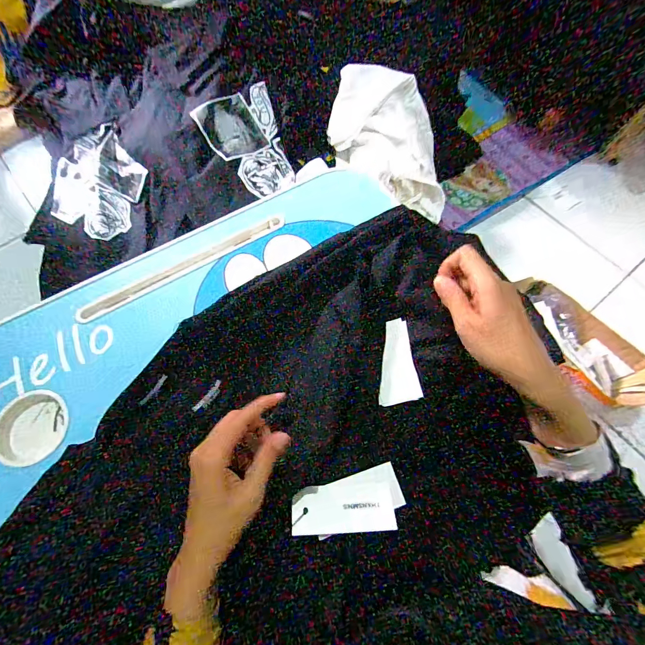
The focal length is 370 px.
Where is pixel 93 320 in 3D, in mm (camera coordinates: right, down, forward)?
(-275, -3, 441)

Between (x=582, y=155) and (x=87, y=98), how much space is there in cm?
114.4

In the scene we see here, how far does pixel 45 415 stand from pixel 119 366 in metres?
0.090

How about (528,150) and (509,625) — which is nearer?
(509,625)

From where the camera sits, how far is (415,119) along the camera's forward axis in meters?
0.784

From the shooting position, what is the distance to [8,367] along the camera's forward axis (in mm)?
415

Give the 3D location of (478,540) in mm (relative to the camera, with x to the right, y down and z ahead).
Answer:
(143, 199, 335)

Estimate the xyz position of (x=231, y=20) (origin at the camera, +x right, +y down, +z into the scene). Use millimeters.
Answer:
(-191, -633, 769)

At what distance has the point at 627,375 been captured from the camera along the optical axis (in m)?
0.633

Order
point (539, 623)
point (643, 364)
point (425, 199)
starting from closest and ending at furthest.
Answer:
1. point (539, 623)
2. point (643, 364)
3. point (425, 199)

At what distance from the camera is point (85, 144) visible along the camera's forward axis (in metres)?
0.833

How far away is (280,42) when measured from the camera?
800 millimetres

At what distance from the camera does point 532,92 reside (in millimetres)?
857

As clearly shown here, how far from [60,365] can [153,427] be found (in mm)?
147

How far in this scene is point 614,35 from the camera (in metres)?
0.742

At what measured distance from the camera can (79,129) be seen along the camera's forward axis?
0.842 m

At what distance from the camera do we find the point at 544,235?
0.844 m

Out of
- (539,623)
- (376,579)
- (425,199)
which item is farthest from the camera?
(425,199)

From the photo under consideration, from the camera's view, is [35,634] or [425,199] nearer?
[35,634]

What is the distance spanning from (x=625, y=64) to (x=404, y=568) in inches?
39.87

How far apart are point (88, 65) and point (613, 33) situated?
44.41 inches

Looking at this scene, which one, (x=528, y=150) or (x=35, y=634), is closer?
(x=35, y=634)

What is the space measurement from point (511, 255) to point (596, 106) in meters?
0.353
